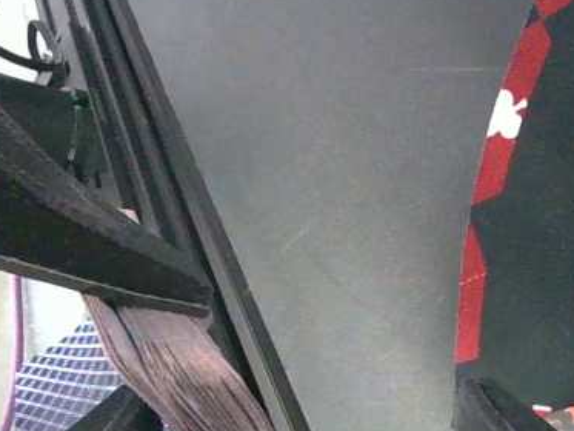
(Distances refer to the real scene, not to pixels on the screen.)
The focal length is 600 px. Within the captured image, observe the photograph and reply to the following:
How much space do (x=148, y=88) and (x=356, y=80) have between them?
0.166 metres

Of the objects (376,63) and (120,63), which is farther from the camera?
(120,63)

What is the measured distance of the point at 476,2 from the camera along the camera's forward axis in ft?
0.636

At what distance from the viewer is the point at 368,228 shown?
214 mm

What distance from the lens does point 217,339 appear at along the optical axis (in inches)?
10.47

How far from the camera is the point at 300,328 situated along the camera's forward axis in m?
0.233

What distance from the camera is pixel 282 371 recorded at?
0.237 metres

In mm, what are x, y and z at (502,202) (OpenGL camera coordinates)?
(63, 4, -176)

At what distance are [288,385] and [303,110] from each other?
11.0cm

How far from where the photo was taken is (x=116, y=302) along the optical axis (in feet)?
0.314

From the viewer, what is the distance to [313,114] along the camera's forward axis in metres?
0.244

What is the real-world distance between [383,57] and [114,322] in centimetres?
16.0

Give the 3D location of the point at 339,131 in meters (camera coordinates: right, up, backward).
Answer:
(0.020, 0.032, -0.232)

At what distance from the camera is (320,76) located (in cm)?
24.4

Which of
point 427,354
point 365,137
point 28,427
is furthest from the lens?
point 365,137

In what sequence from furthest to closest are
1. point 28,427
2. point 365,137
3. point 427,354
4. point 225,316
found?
point 225,316, point 365,137, point 427,354, point 28,427

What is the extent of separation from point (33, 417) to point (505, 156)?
0.462ft

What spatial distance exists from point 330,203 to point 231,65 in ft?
0.335

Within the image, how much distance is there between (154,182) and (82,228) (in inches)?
9.36

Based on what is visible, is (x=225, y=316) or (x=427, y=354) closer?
(x=427, y=354)

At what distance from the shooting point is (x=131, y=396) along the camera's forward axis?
8.5cm

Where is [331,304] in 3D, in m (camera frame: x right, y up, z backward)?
(0.016, -0.032, -0.223)

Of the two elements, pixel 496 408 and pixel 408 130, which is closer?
pixel 496 408
